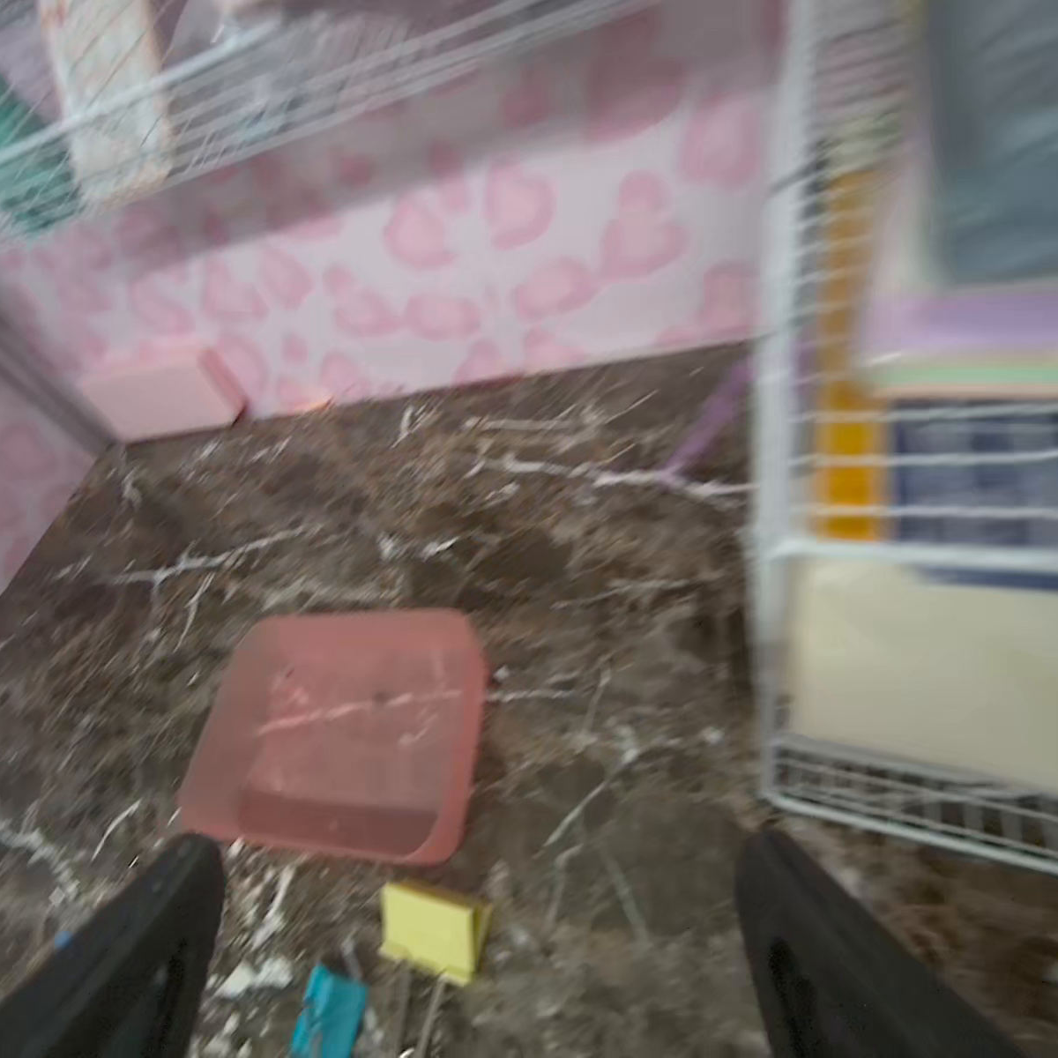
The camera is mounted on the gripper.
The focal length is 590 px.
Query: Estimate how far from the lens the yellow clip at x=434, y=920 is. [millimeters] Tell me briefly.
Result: The yellow clip at x=434, y=920 is at a depth of 288 mm.
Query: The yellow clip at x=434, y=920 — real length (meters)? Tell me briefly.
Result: Lengthwise, the yellow clip at x=434, y=920 comes in at around 0.053 m.
